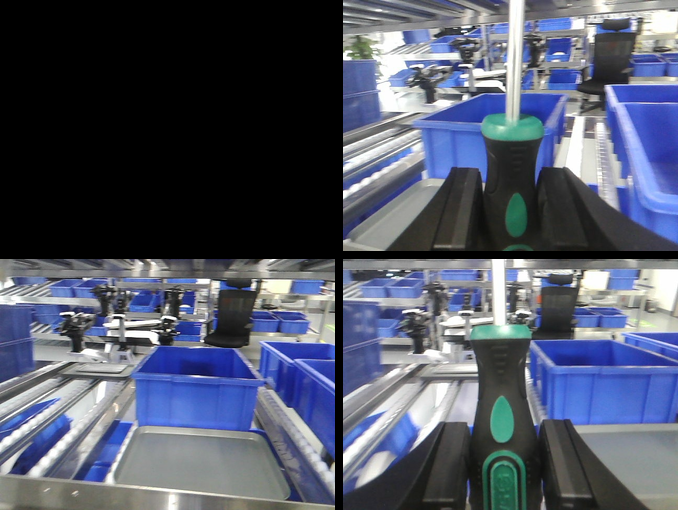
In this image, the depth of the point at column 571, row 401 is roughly 64 centimetres.
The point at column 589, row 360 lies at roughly 106 centimetres from the camera.
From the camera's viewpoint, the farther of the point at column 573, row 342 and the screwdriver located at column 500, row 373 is the point at column 573, row 342.
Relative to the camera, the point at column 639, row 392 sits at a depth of 64 centimetres.
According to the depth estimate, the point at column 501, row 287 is 35 centimetres from the camera.
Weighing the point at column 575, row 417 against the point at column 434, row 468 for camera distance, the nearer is the point at column 434, row 468.
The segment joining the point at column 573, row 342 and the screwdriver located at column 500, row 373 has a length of 97 centimetres.
